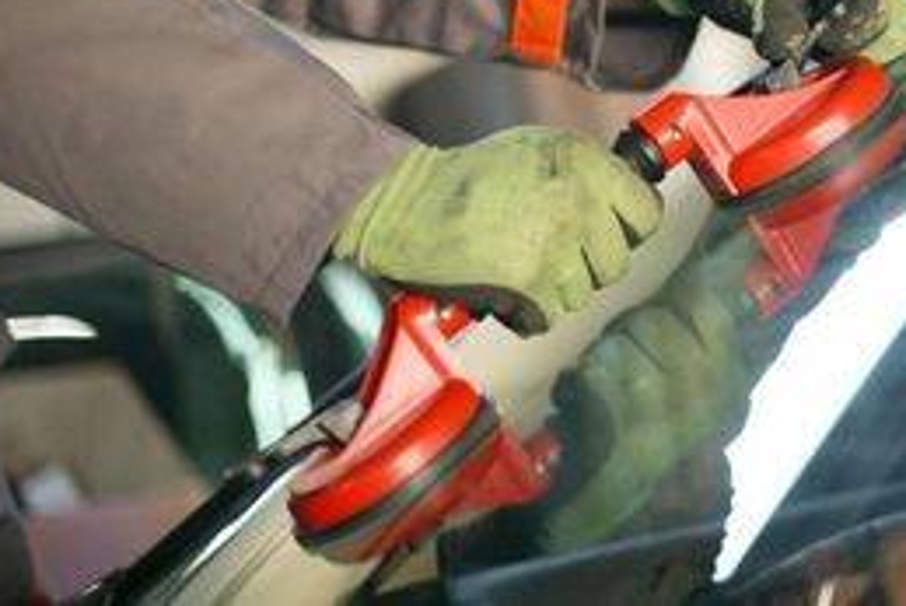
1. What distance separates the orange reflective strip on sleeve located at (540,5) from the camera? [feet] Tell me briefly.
Depth: 4.7 ft.
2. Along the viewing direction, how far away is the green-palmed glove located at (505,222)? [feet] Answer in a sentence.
It's roughly 3.8 ft from the lens.
